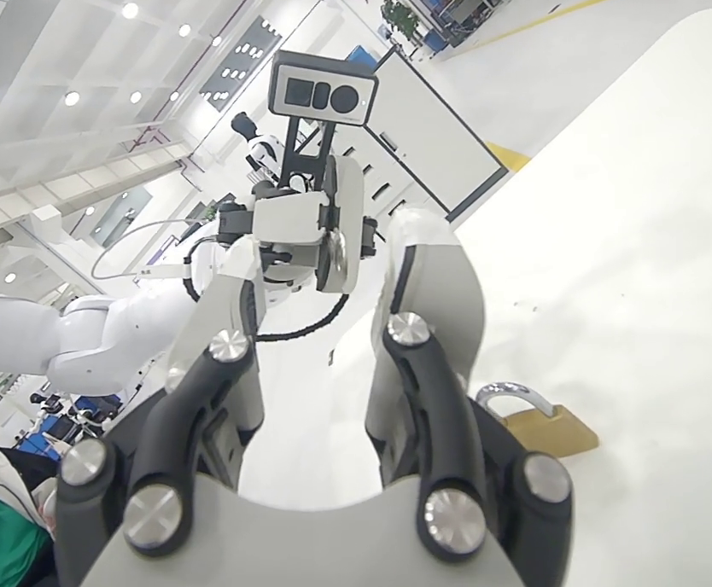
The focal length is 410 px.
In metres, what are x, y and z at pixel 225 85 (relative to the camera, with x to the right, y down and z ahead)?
(-1.852, -3.080, 5.443)

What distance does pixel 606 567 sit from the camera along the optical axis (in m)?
0.206

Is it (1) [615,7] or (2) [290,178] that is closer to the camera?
(2) [290,178]

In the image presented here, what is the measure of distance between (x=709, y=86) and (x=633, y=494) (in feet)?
1.166

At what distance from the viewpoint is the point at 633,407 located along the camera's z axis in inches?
9.70

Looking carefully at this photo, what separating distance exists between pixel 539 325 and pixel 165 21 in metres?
6.037

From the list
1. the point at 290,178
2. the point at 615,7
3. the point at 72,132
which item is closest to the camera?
the point at 290,178

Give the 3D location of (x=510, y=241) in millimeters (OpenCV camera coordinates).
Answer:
(165, -57, 451)

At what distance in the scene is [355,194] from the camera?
9.00 inches

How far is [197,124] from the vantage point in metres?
5.611

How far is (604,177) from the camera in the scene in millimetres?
396

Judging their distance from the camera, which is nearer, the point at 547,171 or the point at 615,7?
the point at 547,171

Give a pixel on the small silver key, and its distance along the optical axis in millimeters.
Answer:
(340, 254), 232 millimeters

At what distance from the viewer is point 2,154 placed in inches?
152.07

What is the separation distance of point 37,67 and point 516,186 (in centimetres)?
500.4

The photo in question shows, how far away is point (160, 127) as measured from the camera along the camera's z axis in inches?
219.21

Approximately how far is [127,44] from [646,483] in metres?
5.867

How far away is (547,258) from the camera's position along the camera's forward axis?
0.388 metres
